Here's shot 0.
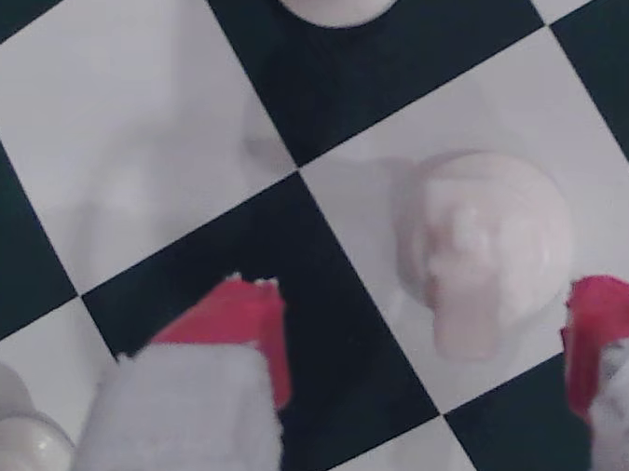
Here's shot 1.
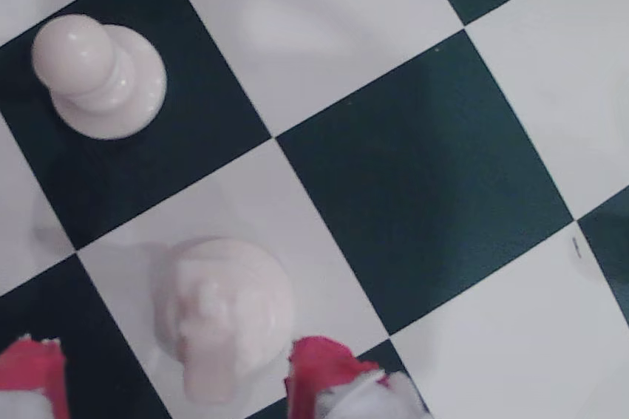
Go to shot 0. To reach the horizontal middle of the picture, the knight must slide left.
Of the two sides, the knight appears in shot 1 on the left.
